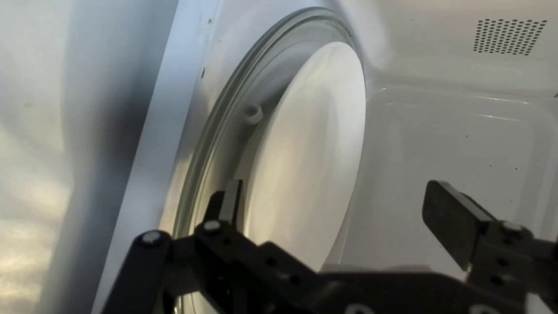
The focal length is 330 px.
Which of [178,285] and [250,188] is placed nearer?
[178,285]

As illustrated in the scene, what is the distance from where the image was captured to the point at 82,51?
141mm

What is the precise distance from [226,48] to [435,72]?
24.4 cm

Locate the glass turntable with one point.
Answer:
(236, 92)

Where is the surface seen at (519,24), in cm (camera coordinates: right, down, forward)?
(16.4, -9.0, 23.1)

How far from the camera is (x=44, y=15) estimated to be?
12.6 cm

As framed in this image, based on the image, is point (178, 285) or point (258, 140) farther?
point (258, 140)

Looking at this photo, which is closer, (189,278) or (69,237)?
(189,278)

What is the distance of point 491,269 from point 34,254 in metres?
0.173

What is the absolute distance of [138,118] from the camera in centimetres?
17.3

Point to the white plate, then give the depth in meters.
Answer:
(308, 160), 0.249 meters

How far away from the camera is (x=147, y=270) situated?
9.2 centimetres

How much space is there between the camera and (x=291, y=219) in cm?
24.2

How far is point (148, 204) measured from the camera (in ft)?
0.508

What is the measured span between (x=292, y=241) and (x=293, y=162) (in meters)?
0.063

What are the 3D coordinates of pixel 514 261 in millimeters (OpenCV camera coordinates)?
(65, 29, 95)

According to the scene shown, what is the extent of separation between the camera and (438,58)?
30.7 centimetres

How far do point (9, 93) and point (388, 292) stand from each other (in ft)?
0.480

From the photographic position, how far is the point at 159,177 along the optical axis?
15.4cm
